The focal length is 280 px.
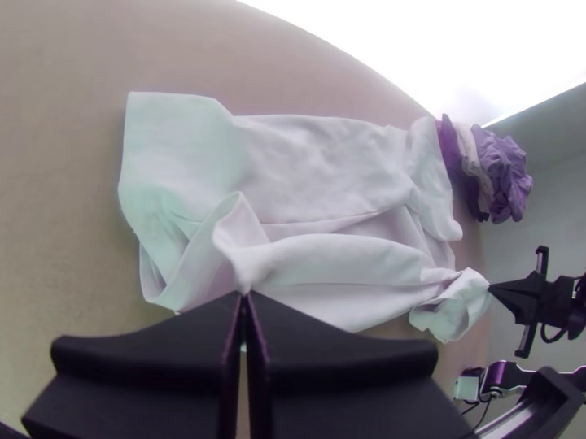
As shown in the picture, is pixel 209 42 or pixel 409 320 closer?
pixel 209 42

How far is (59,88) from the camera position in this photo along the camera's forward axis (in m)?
0.16

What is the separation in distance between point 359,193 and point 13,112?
363 millimetres

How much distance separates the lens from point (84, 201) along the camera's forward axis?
0.533ft

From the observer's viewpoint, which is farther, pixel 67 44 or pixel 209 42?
pixel 209 42

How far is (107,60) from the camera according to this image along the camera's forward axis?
0.19 meters

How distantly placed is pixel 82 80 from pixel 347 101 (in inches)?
13.88

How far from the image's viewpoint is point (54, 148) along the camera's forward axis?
0.15 m

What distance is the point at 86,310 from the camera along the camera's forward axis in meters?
0.15

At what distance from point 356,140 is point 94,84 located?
12.14 inches

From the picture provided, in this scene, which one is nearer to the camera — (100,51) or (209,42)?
(100,51)

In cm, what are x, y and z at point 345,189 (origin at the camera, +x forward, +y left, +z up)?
(31.1, -5.9, 3.4)

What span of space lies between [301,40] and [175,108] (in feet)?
0.94

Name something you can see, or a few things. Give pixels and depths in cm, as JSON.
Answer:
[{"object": "shirt", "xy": [334, 171], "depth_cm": 31.0}]

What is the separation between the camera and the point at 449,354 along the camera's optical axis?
1.480 ft

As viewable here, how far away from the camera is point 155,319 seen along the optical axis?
176mm

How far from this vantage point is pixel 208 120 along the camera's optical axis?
0.698ft

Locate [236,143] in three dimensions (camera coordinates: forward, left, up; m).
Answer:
(0.222, 0.045, 0.063)
